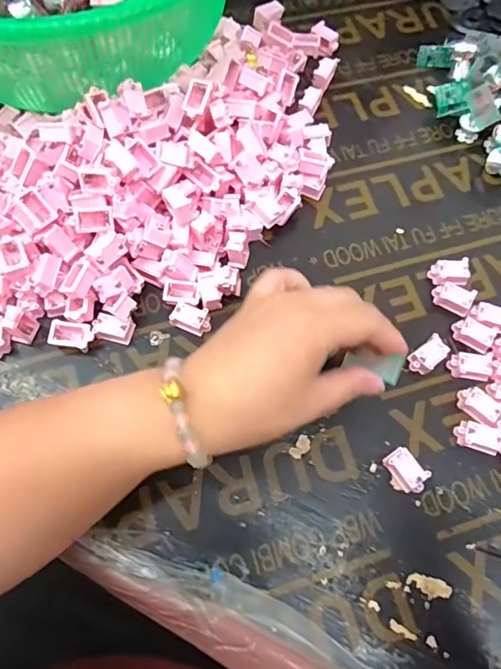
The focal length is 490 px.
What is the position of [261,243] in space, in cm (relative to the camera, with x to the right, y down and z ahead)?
(0.9, -7.5, 40.3)

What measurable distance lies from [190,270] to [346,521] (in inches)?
8.29

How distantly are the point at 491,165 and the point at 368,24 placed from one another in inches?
8.21

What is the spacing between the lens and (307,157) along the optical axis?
1.305 feet

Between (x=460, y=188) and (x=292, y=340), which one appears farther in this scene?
(x=460, y=188)

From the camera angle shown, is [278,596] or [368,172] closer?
[278,596]

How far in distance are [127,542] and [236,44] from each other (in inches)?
16.22

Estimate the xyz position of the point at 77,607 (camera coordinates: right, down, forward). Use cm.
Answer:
(-15.4, 24.4, 43.6)

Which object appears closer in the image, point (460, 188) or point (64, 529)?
point (64, 529)

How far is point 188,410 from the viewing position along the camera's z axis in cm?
25.4

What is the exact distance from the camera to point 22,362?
14.03 inches

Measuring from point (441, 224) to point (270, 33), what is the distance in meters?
0.236

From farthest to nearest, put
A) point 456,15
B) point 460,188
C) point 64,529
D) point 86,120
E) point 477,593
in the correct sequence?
point 456,15 → point 460,188 → point 86,120 → point 477,593 → point 64,529

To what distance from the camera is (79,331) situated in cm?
35.6

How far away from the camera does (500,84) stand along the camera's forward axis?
0.428 m

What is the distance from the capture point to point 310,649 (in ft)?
0.972

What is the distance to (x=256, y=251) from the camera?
39.9 cm

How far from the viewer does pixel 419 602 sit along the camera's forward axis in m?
0.310

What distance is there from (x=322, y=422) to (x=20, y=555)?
0.674 feet

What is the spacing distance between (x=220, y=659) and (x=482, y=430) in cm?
22.3

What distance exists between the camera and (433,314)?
0.384 meters

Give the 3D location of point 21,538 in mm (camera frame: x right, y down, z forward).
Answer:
(-127, 113, 271)

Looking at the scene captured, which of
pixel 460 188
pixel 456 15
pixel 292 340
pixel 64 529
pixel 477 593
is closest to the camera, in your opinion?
pixel 292 340
